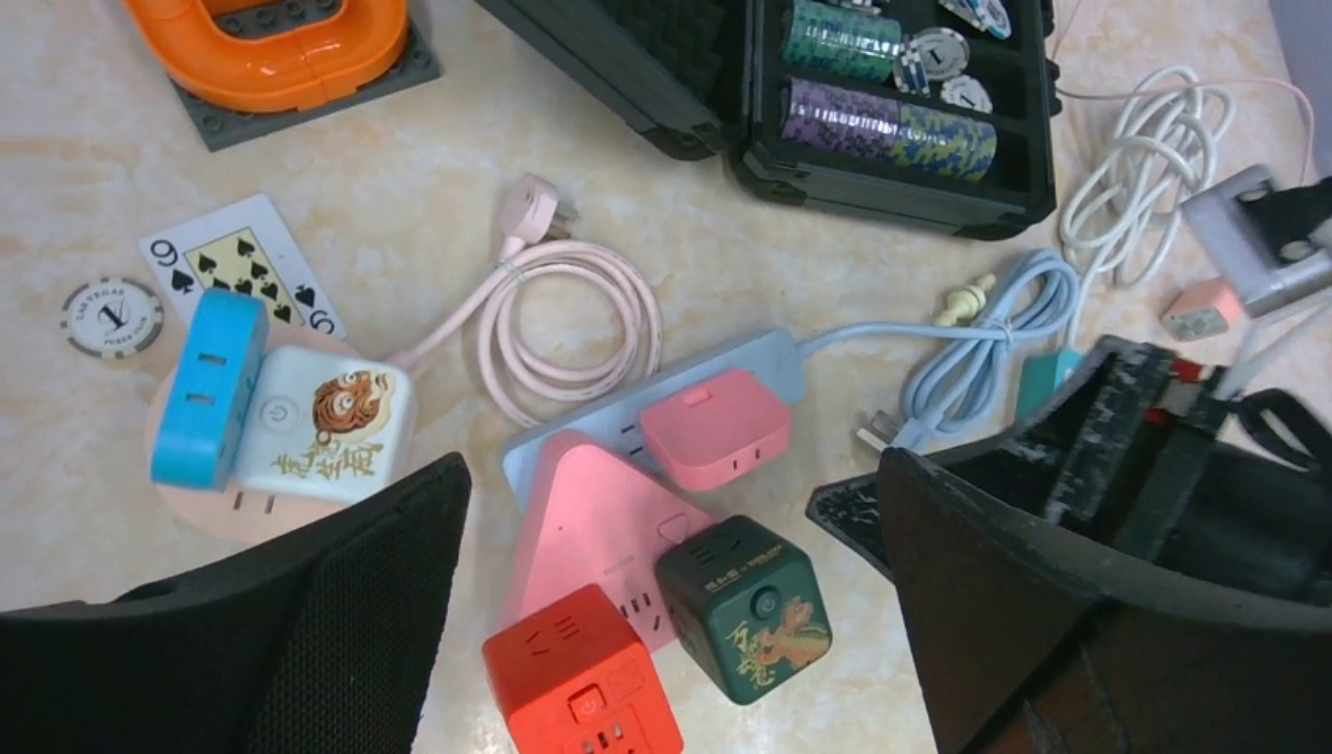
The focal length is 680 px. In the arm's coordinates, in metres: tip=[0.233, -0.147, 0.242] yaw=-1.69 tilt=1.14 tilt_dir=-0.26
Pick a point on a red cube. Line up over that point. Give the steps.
Red cube: pixel (583, 693)
Going straight down, the gripper lands at: (566, 509)
Error right in the image ≈ 0.003 m
Error up in the image ≈ -0.071 m
Image right, in the arm's axes = (cos(yaw), sin(yaw)) = (cos(-1.69), sin(-1.69)) = (-0.119, -0.993)
Image up, in the arm's axes = (-sin(yaw), cos(yaw)) = (0.993, -0.119)
Move = error right · image right + error up · image up = 0.003 · (-0.119, -0.993) + (-0.071) · (0.993, -0.119) = (-0.071, 0.005) m
Goal = tip + move = (0.233, -0.147) + (-0.071, 0.005) = (0.162, -0.142) m
Length of the move = √((-0.071)² + 0.005²) = 0.071 m
Already lined up (within 0.02 m)? 0.071 ≥ 0.02, so no
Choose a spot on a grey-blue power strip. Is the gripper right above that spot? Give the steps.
Grey-blue power strip: pixel (530, 453)
Going straight down, the gripper lands at: (566, 509)
Error right in the image ≈ -0.016 m
Error up in the image ≈ 0.028 m
Image right, in the arm's axes = (cos(yaw), sin(yaw)) = (cos(-1.69), sin(-1.69)) = (-0.119, -0.993)
Image up, in the arm's axes = (-sin(yaw), cos(yaw)) = (0.993, -0.119)
Move = error right · image right + error up · image up = -0.016 · (-0.119, -0.993) + 0.028 · (0.993, -0.119) = (0.030, 0.013) m
Goal = tip + move = (0.233, -0.147) + (0.030, 0.013) = (0.263, -0.134) m
Length of the move = √(0.030² + 0.013²) = 0.033 m
Lined up (within 0.02 m)? 0.033 ≥ 0.02, so no
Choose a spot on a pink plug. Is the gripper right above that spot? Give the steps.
Pink plug: pixel (715, 432)
Going straight down, the gripper lands at: (566, 509)
Error right in the image ≈ 0.067 m
Error up in the image ≈ 0.037 m
Image right, in the arm's axes = (cos(yaw), sin(yaw)) = (cos(-1.69), sin(-1.69)) = (-0.119, -0.993)
Image up, in the arm's axes = (-sin(yaw), cos(yaw)) = (0.993, -0.119)
Move = error right · image right + error up · image up = 0.067 · (-0.119, -0.993) + 0.037 · (0.993, -0.119) = (0.029, -0.071) m
Goal = tip + move = (0.233, -0.147) + (0.029, -0.071) = (0.262, -0.218) m
Length of the move = √(0.029² + (-0.071)²) = 0.077 m
Lined up (within 0.02 m)? 0.077 ≥ 0.02, so no
